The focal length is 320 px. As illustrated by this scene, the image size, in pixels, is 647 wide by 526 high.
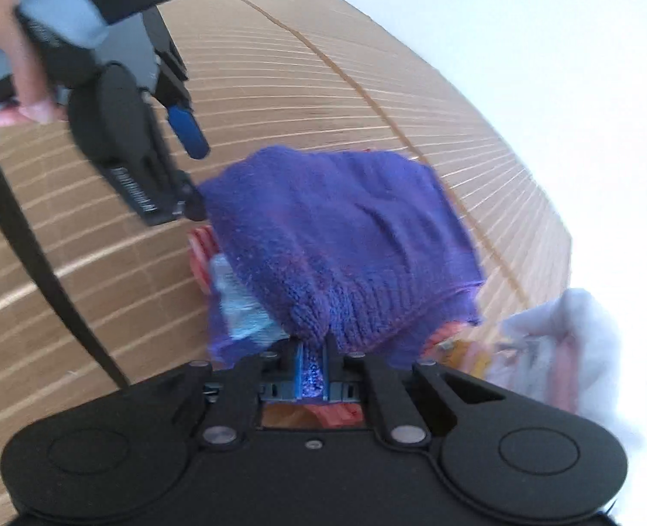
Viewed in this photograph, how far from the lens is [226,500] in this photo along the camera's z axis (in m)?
0.04

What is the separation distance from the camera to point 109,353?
0.585 ft

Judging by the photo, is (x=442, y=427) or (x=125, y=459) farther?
(x=442, y=427)

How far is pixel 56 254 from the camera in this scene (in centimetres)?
18.3

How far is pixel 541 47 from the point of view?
62.0 centimetres

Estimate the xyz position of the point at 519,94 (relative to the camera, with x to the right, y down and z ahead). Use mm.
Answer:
(609, -519, 750)

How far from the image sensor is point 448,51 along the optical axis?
0.83 m

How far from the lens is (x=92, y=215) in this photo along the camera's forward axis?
21.6 cm

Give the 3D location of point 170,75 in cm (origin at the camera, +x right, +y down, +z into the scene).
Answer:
(-9.7, -12.2, 16.3)

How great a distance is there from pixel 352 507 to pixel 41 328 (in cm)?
23.4

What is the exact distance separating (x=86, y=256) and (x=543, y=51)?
113.6 cm

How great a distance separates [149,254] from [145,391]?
0.19 meters

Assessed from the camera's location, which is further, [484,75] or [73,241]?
[484,75]

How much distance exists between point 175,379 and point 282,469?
4.6 cm

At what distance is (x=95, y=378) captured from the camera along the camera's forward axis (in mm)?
165

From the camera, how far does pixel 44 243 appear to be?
17.9cm

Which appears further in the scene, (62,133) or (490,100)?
(490,100)

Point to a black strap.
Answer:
[32,243]
